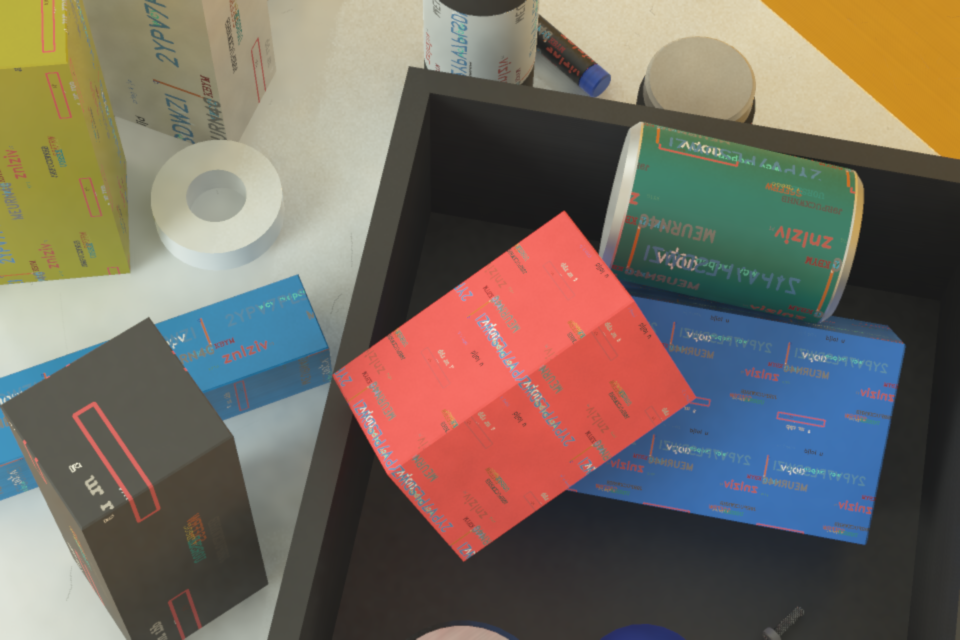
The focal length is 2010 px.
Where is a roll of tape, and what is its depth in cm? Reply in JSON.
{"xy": [204, 176], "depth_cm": 107.3}
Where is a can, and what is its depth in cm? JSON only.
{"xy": [732, 223], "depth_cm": 90.6}
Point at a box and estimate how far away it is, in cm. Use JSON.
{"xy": [512, 387], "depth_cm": 83.5}
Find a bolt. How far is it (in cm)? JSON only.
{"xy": [782, 625], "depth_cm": 97.2}
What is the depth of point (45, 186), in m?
0.975
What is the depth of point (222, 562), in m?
0.925
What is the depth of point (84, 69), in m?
0.943
